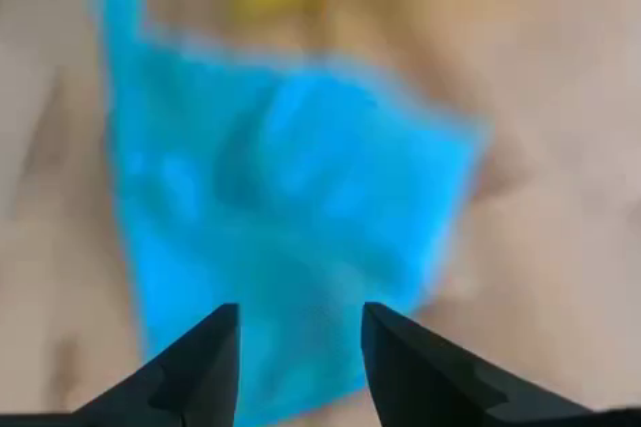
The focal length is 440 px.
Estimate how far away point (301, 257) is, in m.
0.237
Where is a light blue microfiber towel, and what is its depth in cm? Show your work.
Position in the image: (290, 170)
Edges: (113, 195), (426, 287)
Size in the image = √((426 - 113)² + (287 - 195)²) = 326 px
Physical size ≈ 19.2 cm
Distance = focal length × physical size / size in the image = 440 × 19.2 / 326 = 25.9 cm
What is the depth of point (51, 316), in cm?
24.0
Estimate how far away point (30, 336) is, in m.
0.235
